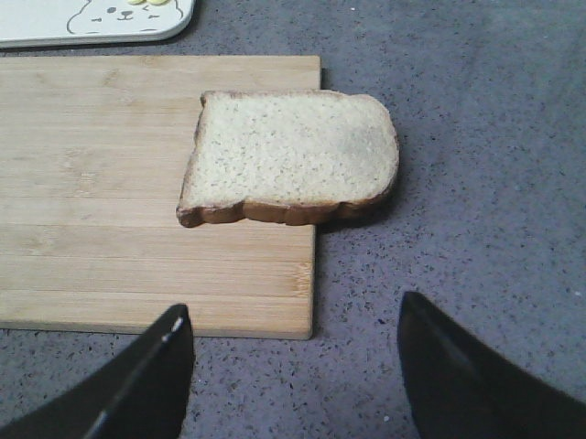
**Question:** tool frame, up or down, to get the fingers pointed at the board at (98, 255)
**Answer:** For pointing at the board at (98, 255), the required vertical shift in the tool frame is down.

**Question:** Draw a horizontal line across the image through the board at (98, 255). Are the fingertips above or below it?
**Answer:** The fingertips appear below the board at (98, 255) in the image.

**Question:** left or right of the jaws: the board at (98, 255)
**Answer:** Compared with the jaws, the board at (98, 255) is off to the left.

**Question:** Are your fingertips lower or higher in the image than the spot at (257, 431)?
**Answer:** The fingertips are higher in the image.

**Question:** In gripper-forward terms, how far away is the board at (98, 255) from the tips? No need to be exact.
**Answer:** To be level with the board at (98, 255), the gripper must still advance 6 inches.

